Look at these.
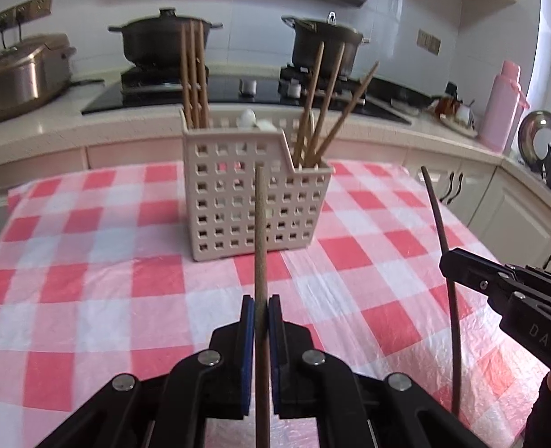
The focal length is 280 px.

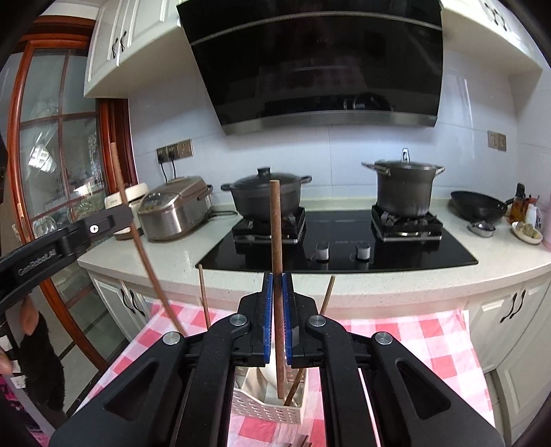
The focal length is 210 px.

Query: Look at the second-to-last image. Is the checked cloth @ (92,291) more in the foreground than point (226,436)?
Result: no
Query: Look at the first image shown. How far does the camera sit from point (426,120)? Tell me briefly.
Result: The image puts point (426,120) at a depth of 85.6 centimetres.
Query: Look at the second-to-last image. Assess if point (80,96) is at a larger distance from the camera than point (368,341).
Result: yes
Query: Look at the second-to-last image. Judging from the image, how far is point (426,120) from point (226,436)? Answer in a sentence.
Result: A string stretched from point (426,120) to point (226,436) would measure 105.9 centimetres.
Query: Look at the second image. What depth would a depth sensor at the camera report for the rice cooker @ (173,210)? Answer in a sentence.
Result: Along the camera's viewing axis, the rice cooker @ (173,210) is 72.4 centimetres out.
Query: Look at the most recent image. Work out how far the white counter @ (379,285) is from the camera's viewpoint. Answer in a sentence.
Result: The range from the camera to the white counter @ (379,285) is 40.2 centimetres.
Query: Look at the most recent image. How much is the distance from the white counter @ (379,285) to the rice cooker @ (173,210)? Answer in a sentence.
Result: Measured point to point, the white counter @ (379,285) and the rice cooker @ (173,210) are 71.1 centimetres apart.
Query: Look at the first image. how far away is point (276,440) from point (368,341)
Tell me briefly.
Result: The distance separating point (368,341) and point (276,440) is roughly 12.9 centimetres.
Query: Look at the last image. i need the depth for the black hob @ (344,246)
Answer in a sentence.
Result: The distance from the camera to the black hob @ (344,246) comes out to 56.9 centimetres.
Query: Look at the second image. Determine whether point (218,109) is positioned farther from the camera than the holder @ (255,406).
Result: yes
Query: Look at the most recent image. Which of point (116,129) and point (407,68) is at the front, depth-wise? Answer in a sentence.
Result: Of point (116,129) and point (407,68), the lower depth value goes to point (407,68).
